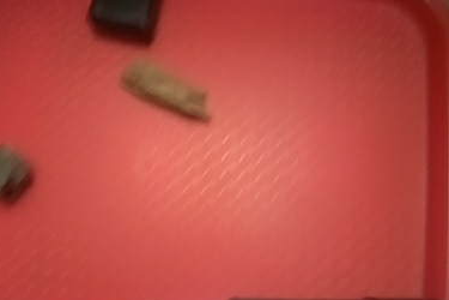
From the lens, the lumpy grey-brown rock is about 249 mm away.
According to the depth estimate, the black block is 266 mm from the camera.
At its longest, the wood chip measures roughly 66 mm.
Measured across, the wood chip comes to 23 mm.
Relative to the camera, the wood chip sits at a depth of 269 mm.
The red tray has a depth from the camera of 261 mm.
